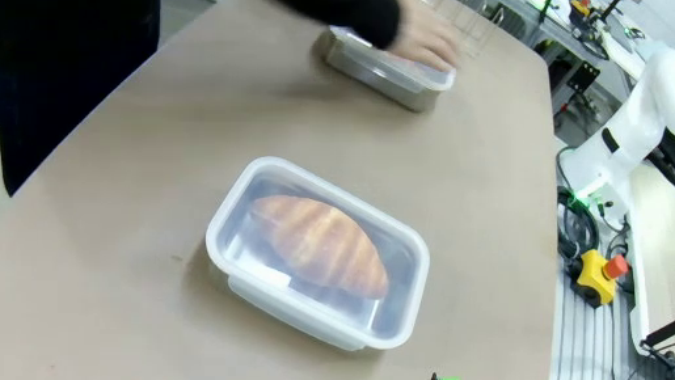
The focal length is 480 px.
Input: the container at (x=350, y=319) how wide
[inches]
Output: Side to side, the width of the container at (x=350, y=319) is about 5.2 in.
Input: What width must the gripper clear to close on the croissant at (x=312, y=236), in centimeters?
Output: The physical width of the croissant at (x=312, y=236) comes out to 7.1 cm.
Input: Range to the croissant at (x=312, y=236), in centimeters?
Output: Looking through the camera, the croissant at (x=312, y=236) is about 42.2 cm away.
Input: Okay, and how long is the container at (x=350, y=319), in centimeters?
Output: A ruler laid along the container at (x=350, y=319) would read about 19.1 cm.
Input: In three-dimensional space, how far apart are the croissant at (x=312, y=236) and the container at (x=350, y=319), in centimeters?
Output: The container at (x=350, y=319) lies at a distance from the croissant at (x=312, y=236) of about 8.0 cm.
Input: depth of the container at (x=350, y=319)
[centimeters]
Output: The container at (x=350, y=319) sits 41.4 cm from the camera.
